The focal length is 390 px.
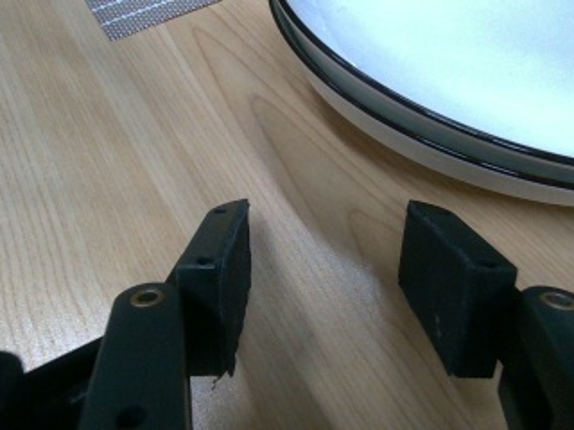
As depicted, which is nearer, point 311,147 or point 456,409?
point 456,409

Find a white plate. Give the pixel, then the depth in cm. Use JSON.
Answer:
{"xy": [485, 117], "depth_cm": 12.4}

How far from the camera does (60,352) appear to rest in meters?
0.100

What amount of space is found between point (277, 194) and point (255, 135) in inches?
1.02

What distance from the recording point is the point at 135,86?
14.9cm

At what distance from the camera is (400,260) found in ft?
0.357

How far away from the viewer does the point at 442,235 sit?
0.076m

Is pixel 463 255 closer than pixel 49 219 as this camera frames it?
Yes

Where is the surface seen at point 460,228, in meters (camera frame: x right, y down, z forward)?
(0.035, 0.003, 0.079)

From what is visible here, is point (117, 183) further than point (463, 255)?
Yes

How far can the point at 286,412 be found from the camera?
3.63 inches

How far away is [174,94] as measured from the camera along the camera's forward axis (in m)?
0.147

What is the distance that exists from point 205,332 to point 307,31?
0.255 ft

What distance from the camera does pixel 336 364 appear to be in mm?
98

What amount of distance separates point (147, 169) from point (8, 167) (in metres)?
0.048

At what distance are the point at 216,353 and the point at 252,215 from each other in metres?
0.054

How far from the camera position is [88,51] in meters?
0.161

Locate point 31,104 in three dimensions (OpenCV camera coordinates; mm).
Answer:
(-96, -41, 145)
